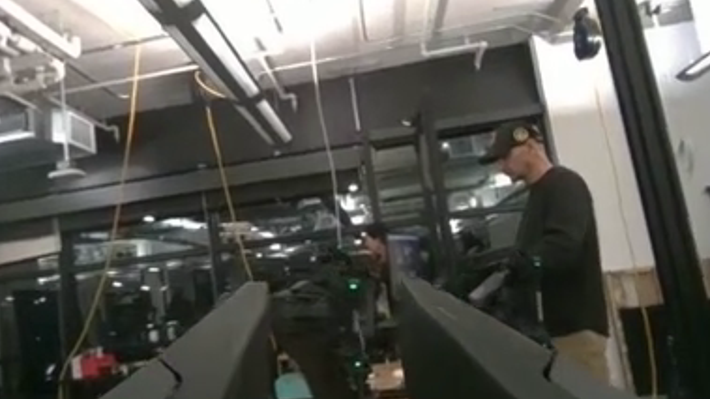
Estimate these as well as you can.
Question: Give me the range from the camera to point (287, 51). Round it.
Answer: Around 445 centimeters.

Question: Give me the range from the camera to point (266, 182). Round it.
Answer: Around 496 centimeters.

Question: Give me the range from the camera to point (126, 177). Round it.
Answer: Around 496 centimeters.

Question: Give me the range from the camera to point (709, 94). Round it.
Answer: Around 437 centimeters.

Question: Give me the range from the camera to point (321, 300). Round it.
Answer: Around 69 centimeters.

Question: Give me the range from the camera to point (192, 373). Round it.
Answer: Around 7 centimeters.

